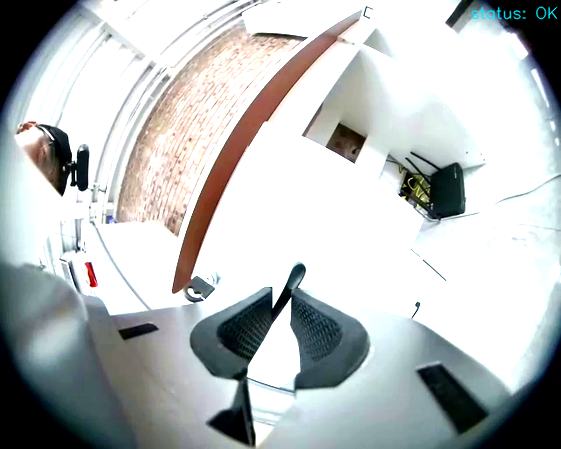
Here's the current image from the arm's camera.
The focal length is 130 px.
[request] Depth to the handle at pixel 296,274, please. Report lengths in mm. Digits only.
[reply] 105
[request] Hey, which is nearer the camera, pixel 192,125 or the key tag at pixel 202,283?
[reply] key tag at pixel 202,283
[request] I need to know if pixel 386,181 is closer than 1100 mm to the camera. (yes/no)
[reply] yes
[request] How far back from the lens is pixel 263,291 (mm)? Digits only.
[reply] 97
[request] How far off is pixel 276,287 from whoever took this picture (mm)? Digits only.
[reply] 109
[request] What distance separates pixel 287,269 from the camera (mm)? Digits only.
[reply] 109
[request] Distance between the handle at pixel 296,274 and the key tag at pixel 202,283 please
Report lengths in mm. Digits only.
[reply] 81
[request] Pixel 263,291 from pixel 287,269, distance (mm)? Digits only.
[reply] 27
